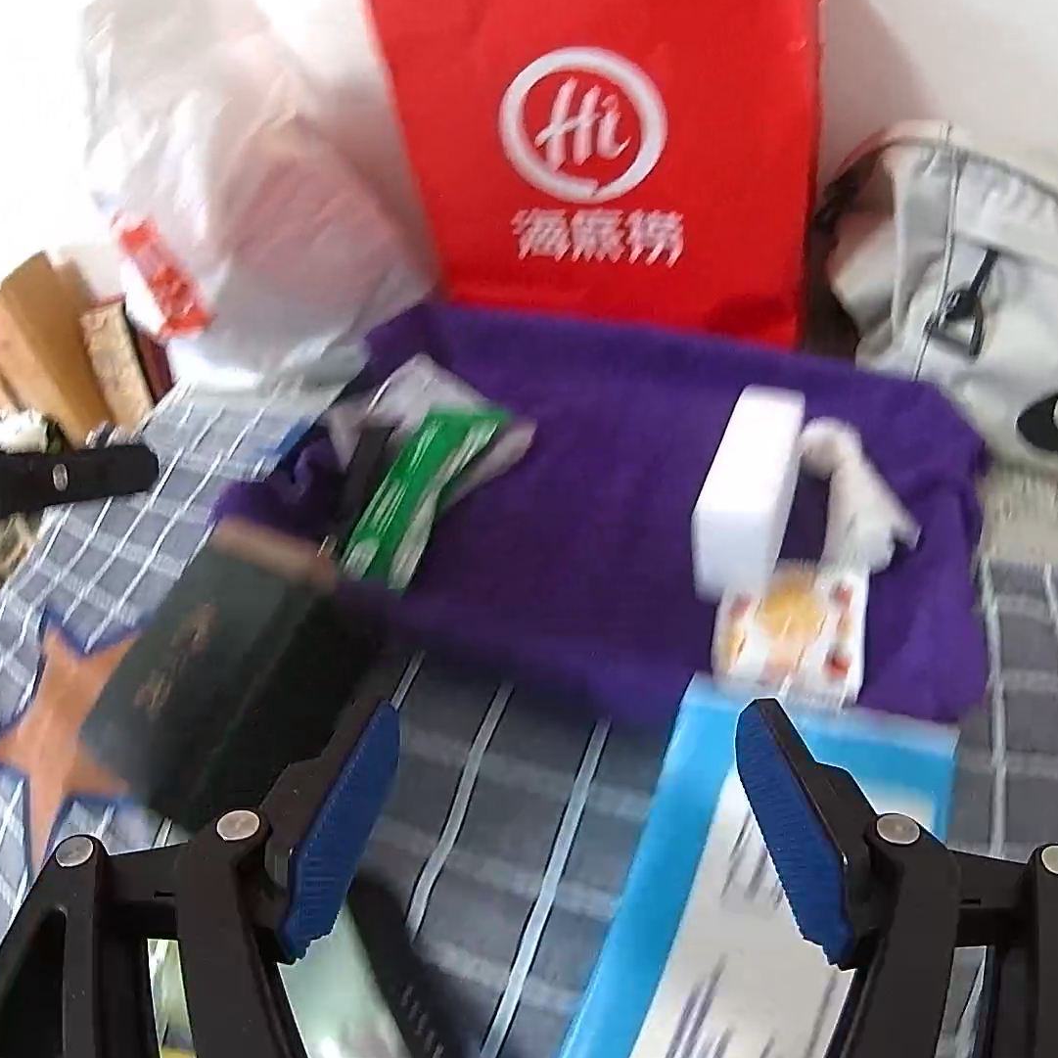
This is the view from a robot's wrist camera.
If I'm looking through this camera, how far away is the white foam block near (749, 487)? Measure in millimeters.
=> About 217 mm
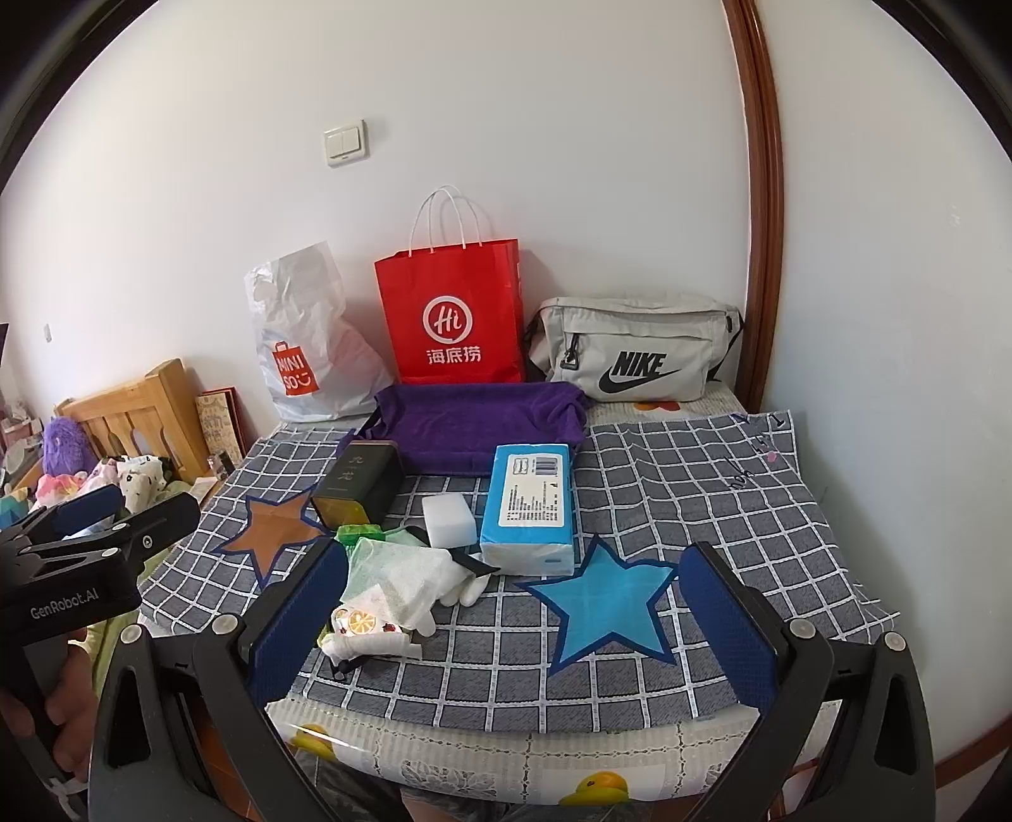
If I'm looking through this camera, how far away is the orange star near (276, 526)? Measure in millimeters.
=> About 456 mm
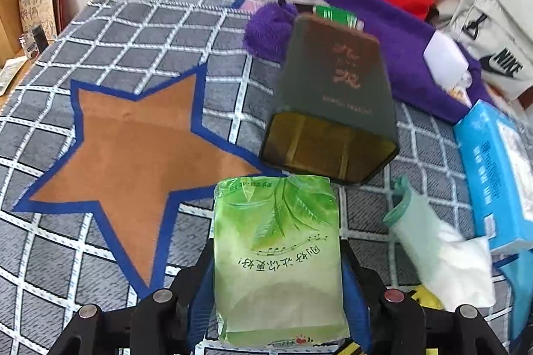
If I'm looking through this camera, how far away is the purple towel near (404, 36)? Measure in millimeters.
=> About 335 mm
